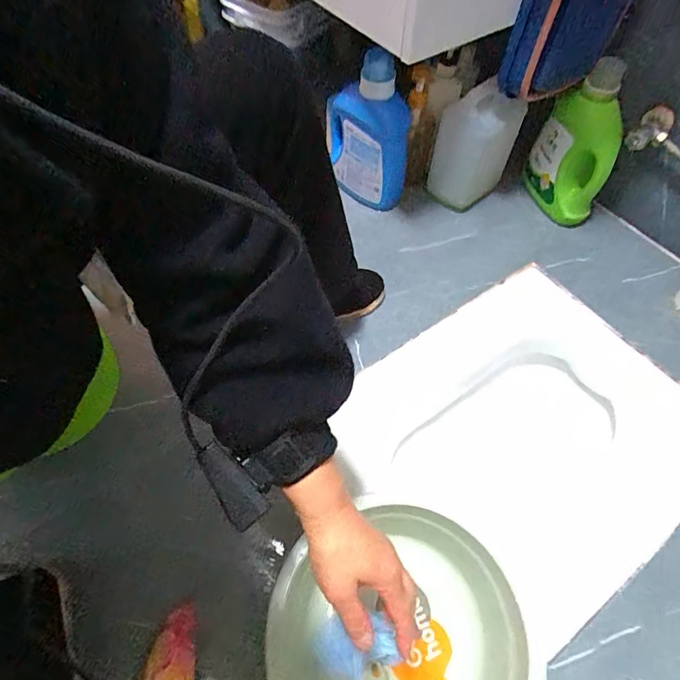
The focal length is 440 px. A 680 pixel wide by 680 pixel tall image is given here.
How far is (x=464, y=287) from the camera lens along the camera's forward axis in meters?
0.82

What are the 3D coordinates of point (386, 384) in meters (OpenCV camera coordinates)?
(0.082, 0.078, 0.773)

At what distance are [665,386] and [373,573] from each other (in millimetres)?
638

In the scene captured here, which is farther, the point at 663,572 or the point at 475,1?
the point at 663,572

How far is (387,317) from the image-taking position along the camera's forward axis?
79.8 centimetres

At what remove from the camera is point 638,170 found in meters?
0.82

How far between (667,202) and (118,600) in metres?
1.10

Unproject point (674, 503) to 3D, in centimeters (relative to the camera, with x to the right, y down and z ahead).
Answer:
(47.4, 23.1, 62.9)

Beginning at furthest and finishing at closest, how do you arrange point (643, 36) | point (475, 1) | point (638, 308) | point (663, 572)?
point (638, 308) → point (643, 36) → point (663, 572) → point (475, 1)

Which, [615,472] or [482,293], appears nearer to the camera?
[615,472]

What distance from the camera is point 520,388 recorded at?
2.589 ft

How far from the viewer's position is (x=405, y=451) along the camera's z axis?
78.3 cm

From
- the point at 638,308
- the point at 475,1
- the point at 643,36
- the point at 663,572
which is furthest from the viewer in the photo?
the point at 638,308

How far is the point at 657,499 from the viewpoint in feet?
2.09

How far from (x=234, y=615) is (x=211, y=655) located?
0.151 feet

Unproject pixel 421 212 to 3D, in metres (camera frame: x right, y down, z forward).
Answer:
(0.167, -0.260, 0.906)

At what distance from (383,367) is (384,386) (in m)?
0.04

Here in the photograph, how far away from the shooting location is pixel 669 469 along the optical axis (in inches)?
26.01

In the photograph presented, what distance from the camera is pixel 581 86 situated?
2.535 feet

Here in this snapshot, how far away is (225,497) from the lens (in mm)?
347

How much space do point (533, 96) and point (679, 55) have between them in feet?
0.70

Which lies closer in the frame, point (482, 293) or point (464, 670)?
point (464, 670)

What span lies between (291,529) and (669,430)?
595 mm
